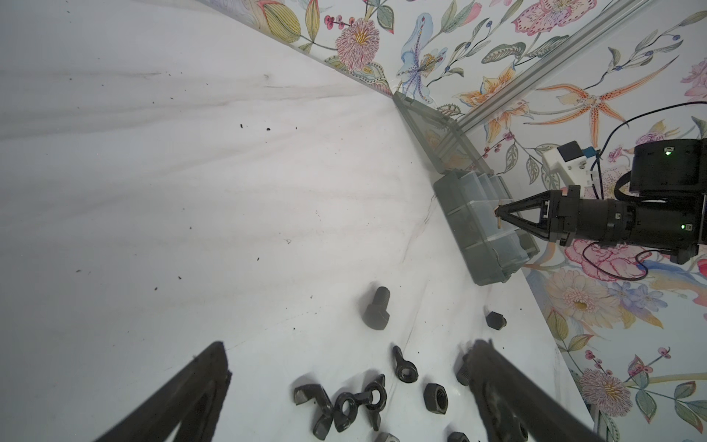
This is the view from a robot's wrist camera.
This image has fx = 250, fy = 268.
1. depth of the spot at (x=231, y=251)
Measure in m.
0.198
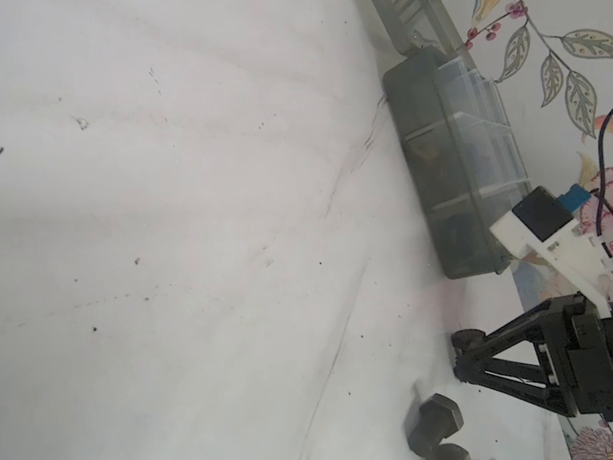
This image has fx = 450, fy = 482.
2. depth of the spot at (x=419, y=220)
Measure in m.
0.426
